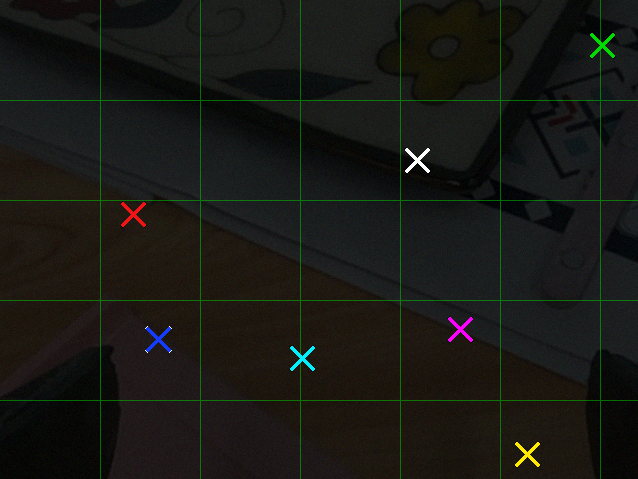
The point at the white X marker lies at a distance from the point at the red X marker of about 9.5 cm.
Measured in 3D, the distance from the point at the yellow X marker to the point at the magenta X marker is 3.9 cm.
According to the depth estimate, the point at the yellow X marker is 20.6 cm from the camera.
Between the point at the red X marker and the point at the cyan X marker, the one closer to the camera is the point at the cyan X marker.
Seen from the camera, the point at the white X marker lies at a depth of 23.4 cm.
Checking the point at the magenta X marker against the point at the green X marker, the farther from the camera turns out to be the point at the green X marker.
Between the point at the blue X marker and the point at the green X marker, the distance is 17.2 cm.
